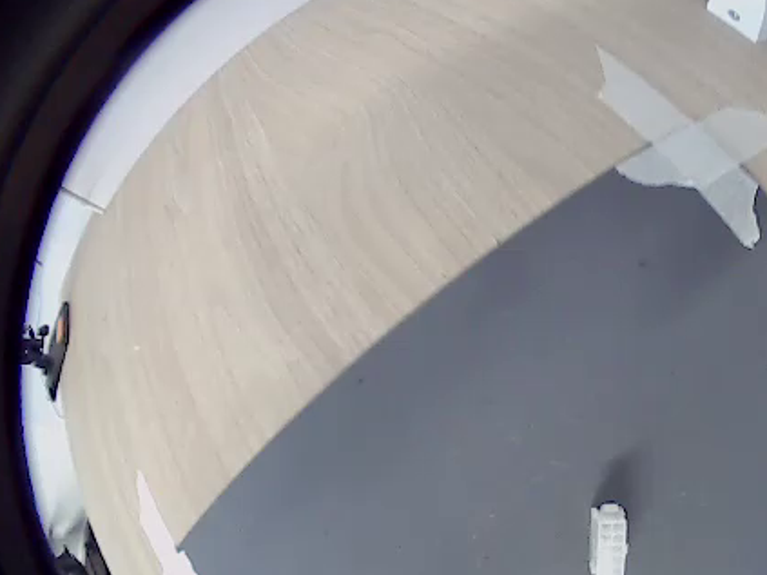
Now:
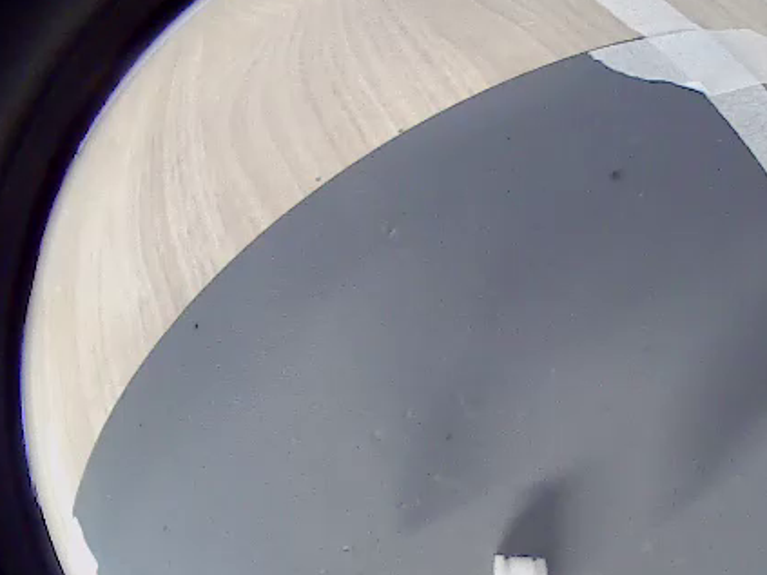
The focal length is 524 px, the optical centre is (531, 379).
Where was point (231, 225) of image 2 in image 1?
[375, 307]
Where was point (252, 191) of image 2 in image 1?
[389, 281]
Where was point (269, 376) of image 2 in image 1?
[430, 411]
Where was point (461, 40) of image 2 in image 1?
[523, 161]
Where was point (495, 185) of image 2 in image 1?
[568, 279]
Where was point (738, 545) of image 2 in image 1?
[741, 491]
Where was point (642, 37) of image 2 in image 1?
[650, 143]
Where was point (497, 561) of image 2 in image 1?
[592, 511]
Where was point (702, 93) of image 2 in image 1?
[695, 189]
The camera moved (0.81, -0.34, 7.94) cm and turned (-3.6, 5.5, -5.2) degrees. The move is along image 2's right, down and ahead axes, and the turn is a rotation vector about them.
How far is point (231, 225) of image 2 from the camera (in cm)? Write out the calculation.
Same point in image 1: (375, 307)
Lens distortion: too large to triangulate
Estimated depth ≈ 11.5 cm
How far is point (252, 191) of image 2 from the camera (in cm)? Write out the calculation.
Same point in image 1: (389, 281)
Lens distortion: too large to triangulate
Estimated depth ≈ 11.6 cm
